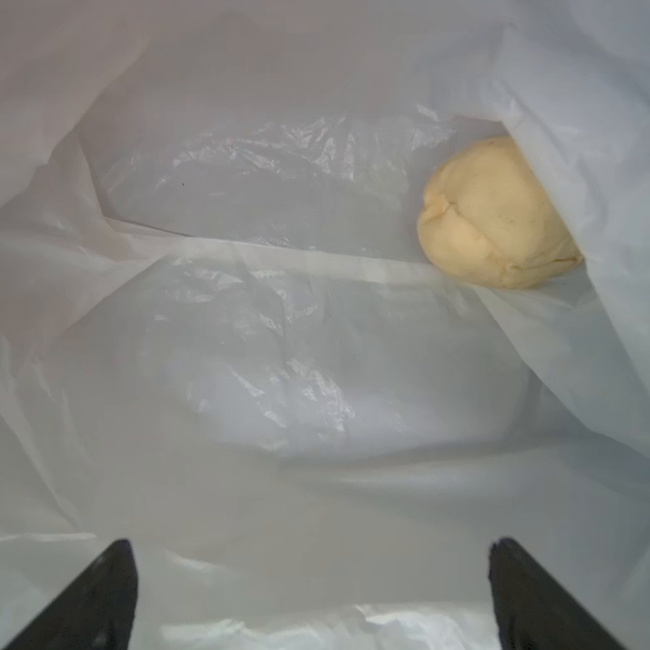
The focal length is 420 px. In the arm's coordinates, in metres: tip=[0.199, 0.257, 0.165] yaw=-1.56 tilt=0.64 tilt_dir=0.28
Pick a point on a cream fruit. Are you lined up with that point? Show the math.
Cream fruit: pixel (497, 215)
Going straight down, the gripper lands at: (369, 459)
Error right in the picture ≈ 0.063 m
Error up in the picture ≈ 0.108 m
Picture right, in the arm's axes = (cos(yaw), sin(yaw)) = (cos(-1.56), sin(-1.56)) = (0.011, -1.000)
Picture up, in the arm's axes = (-sin(yaw), cos(yaw)) = (1.000, 0.011)
Move = error right × picture right + error up × picture up = 0.063 × (0.011, -1.000) + 0.108 × (1.000, 0.011) = (0.109, -0.062) m
Target = tip + move = (0.199, 0.257) + (0.109, -0.062) = (0.308, 0.195) m
Distance to move = √(0.109² + (-0.062)²) = 0.125 m
Lined up (within 0.02 m)? 0.125 ≥ 0.02, so no
